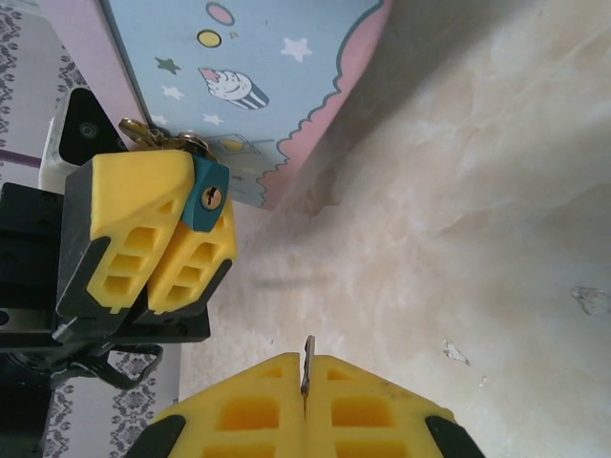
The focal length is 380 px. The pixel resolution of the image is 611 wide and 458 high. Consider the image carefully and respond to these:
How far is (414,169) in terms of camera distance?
0.16 meters

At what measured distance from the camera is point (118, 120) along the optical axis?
132 millimetres

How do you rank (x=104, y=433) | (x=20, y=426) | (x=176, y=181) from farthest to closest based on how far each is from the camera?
1. (x=104, y=433)
2. (x=20, y=426)
3. (x=176, y=181)

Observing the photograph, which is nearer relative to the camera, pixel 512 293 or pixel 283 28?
pixel 283 28

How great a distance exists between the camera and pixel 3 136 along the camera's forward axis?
0.64 m

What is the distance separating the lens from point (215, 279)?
16.0cm

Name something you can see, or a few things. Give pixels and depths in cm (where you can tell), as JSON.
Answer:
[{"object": "teal padlock", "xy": [206, 197], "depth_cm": 13.0}, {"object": "thin grey key", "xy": [307, 355]}]

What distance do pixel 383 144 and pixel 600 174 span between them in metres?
0.10

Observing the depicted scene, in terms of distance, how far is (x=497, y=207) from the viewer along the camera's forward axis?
12.3cm

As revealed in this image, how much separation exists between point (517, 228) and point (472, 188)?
0.02m

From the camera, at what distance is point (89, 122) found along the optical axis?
190mm

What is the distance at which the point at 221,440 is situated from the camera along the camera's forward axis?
0.06 meters

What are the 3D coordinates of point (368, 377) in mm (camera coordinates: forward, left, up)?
(78, -13, -30)

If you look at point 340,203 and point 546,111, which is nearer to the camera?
point 546,111

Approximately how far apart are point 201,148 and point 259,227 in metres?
0.20

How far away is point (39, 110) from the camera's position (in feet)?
2.19

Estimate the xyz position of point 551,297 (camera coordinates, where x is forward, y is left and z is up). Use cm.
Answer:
(10.6, -7.0, -1.8)

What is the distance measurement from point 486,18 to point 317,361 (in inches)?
5.17
